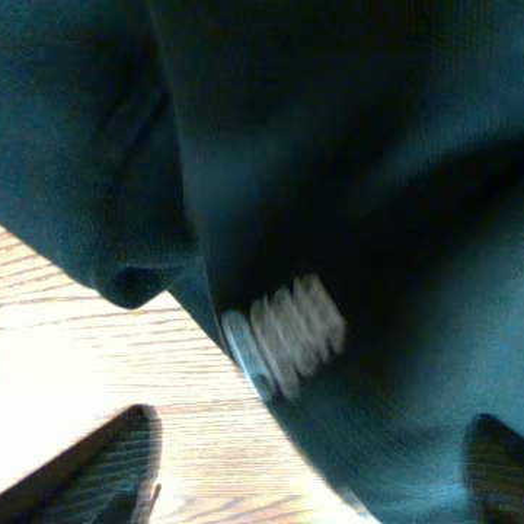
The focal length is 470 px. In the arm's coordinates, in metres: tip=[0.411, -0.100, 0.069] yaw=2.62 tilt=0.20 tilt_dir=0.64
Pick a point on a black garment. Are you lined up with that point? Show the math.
Black garment: at (492, 159)
Going straight down, the gripper lands at: (325, 288)
Gap right in the picture ≈ 0.041 m
Gap up in the picture ≈ 0.034 m
Picture right, in the arm's axes = (cos(yaw), sin(yaw)) = (cos(2.62), sin(2.62)) = (-0.867, 0.498)
Picture up, in the arm's axes = (-sin(yaw), cos(yaw)) = (-0.498, -0.867)
Move = gap right * picture right + gap up * picture up = 0.041 * (-0.867, 0.498) + 0.034 * (-0.498, -0.867) = (-0.052, -0.009) m
Goal = tip + move = (0.411, -0.100) + (-0.052, -0.009) = (0.359, -0.109) m
Length of the move = sqrt((-0.052)^2 + (-0.009)^2) = 0.053 m
Lined up (within 0.02 m)? 0.053 >= 0.02, so no
